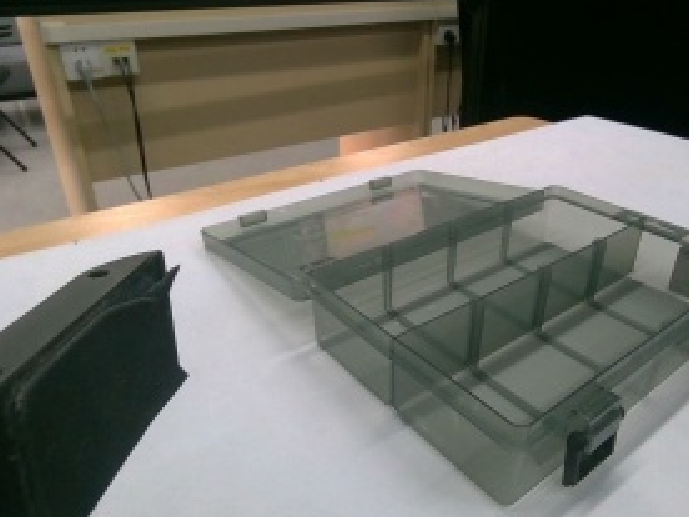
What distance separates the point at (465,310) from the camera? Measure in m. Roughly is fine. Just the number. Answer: 0.24
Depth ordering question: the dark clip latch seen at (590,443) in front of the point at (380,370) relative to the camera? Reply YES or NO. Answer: YES
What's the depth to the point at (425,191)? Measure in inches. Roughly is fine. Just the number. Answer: 18
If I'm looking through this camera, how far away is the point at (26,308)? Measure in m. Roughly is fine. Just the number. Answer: 0.33
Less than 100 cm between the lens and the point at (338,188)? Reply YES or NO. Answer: YES
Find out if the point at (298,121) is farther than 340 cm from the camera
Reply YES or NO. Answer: NO
